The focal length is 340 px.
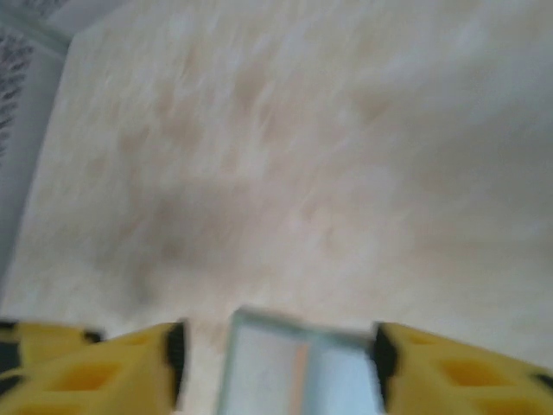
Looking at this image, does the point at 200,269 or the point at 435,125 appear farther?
the point at 200,269

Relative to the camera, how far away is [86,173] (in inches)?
18.51

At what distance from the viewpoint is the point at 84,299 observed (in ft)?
1.31

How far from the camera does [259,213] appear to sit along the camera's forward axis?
27.3cm

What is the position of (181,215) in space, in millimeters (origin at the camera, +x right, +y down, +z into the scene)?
(-92, 4, 329)

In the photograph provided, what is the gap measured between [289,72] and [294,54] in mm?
16

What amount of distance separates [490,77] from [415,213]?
0.293 feet

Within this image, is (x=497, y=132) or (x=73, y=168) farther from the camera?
(x=73, y=168)

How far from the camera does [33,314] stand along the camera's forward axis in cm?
47.1

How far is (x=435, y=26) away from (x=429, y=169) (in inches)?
3.87

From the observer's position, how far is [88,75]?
54.6cm

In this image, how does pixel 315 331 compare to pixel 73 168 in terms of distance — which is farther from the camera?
pixel 73 168

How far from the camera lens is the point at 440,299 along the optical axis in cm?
18.5

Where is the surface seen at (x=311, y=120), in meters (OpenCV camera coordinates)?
(0.027, -0.071, 0.265)

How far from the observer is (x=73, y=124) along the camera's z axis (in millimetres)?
539

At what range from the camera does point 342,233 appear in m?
0.23

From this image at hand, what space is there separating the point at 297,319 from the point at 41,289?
42.1cm

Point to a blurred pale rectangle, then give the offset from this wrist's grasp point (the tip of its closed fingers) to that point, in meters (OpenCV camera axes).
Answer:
(260, 371), offset (-0.012, 0.077, 0.144)
